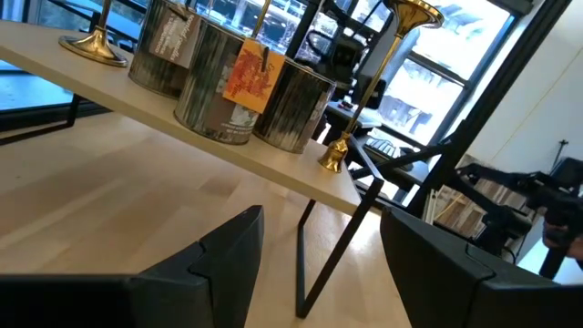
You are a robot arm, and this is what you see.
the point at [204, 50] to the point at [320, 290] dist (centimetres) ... 25
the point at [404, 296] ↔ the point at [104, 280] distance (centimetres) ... 8
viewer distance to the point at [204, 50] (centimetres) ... 25
